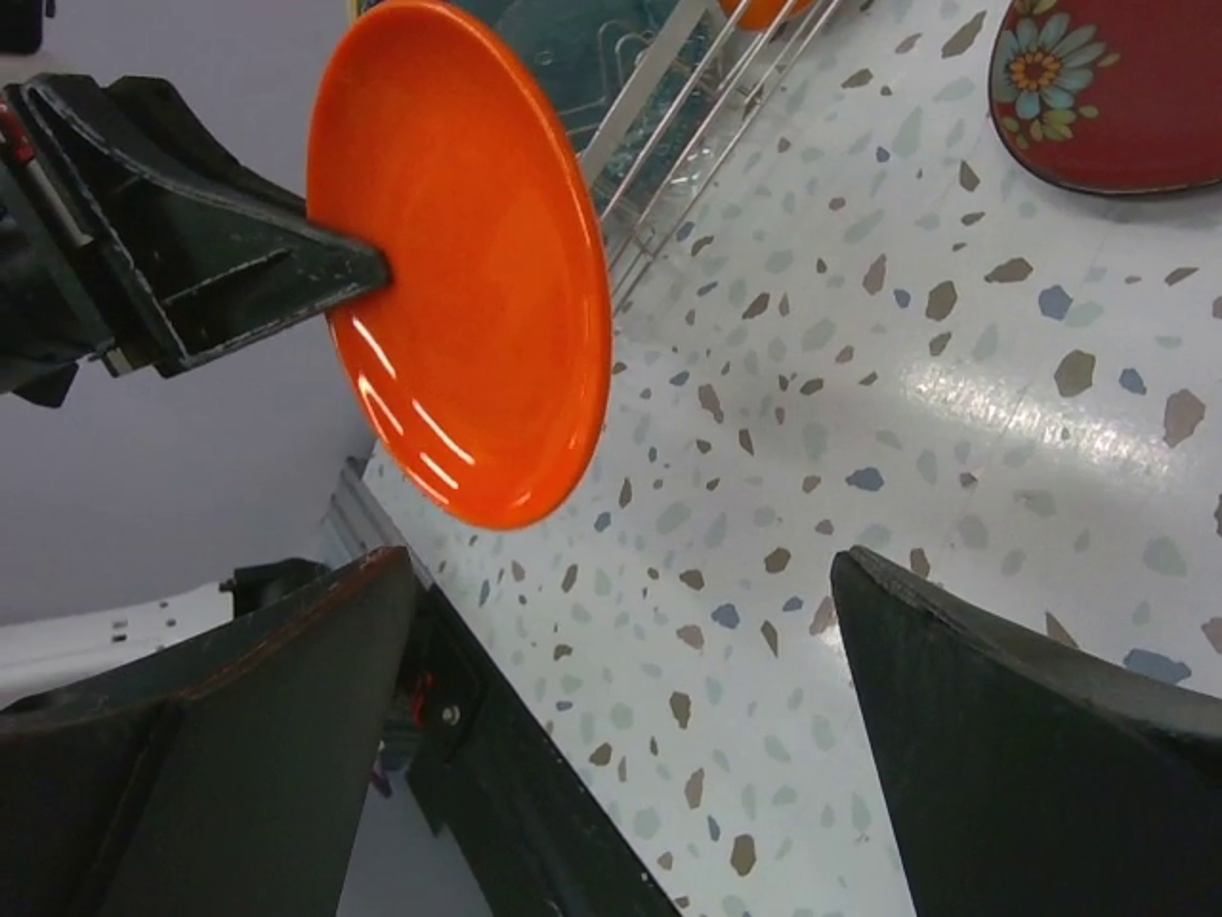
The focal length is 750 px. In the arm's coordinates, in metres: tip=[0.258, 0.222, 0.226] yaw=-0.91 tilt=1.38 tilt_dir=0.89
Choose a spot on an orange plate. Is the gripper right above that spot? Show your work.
Orange plate: pixel (478, 362)
Going straight down, the gripper lands at: (1039, 664)
Gap right in the picture ≈ -0.080 m
Gap up in the picture ≈ 0.085 m
Picture right, in the arm's axes = (cos(yaw), sin(yaw)) = (cos(-0.91), sin(-0.91)) = (0.614, -0.790)
Picture up, in the arm's axes = (-sin(yaw), cos(yaw)) = (0.790, 0.614)
Move = gap right × picture right + gap up × picture up = -0.080 × (0.614, -0.790) + 0.085 × (0.790, 0.614) = (0.018, 0.115) m
Target = tip + move = (0.258, 0.222) + (0.018, 0.115) = (0.276, 0.337) m
Distance to move = √(0.018² + 0.115²) = 0.116 m
Lined up (within 0.02 m)? 0.116 ≥ 0.02, so no
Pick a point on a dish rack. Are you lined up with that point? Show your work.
Dish rack: pixel (684, 85)
Going straight down, the gripper lands at: (1039, 664)
Gap right in the picture ≈ -0.087 m
Gap up in the picture ≈ 0.305 m
Picture right, in the arm's axes = (cos(yaw), sin(yaw)) = (cos(-0.91), sin(-0.91)) = (0.614, -0.790)
Picture up, in the arm's axes = (-sin(yaw), cos(yaw)) = (0.790, 0.614)
Move = gap right × picture right + gap up × picture up = -0.087 × (0.614, -0.790) + 0.305 × (0.790, 0.614) = (0.188, 0.256) m
Target = tip + move = (0.258, 0.222) + (0.188, 0.256) = (0.446, 0.478) m
Distance to move = √(0.188² + 0.256²) = 0.318 m
Lined up (within 0.02 m)? 0.318 ≥ 0.02, so no
